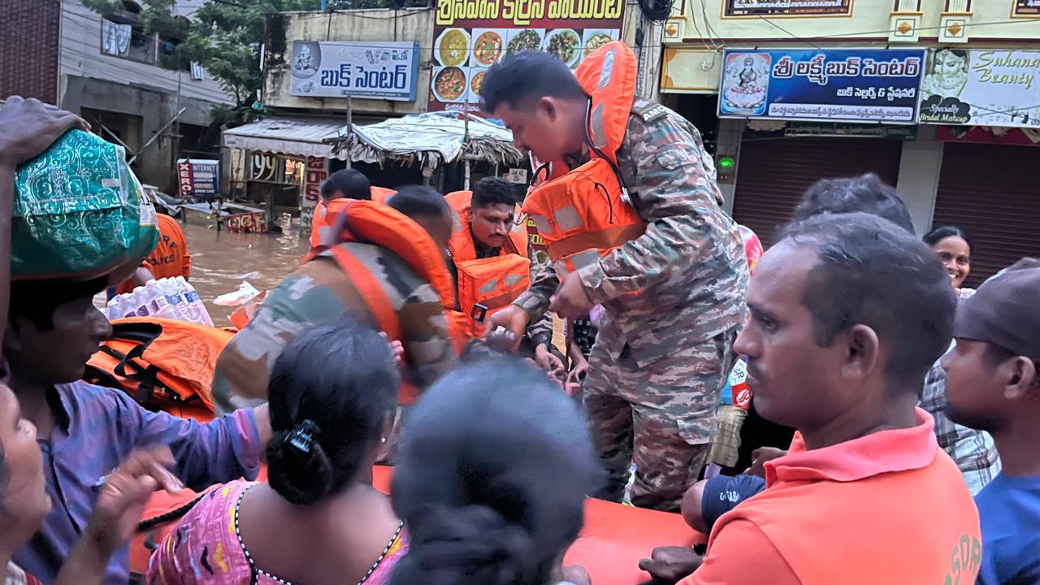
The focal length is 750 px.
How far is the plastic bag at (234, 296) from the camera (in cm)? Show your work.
Edges: (215, 305), (251, 284)
True size ≈ 26.1 cm
Size in the image = √((251 − 215)² + (305 − 284)²) = 42 px
Distance from the camera = focal length × true size / size in the image = 750 × 26.1 / 42 = 466.1 cm
